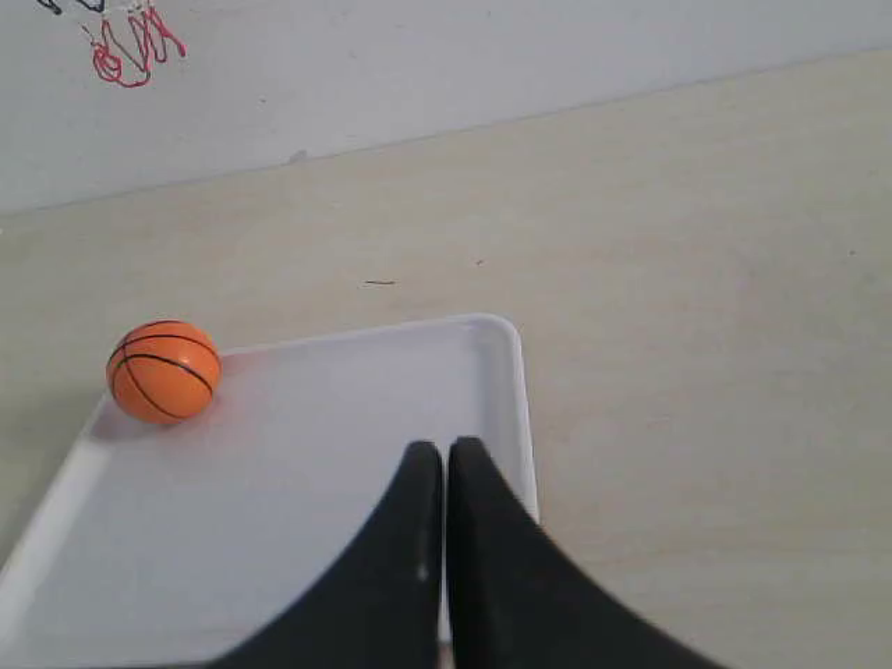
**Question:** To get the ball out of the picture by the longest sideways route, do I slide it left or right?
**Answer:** right

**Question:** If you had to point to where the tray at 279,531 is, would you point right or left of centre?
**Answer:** left

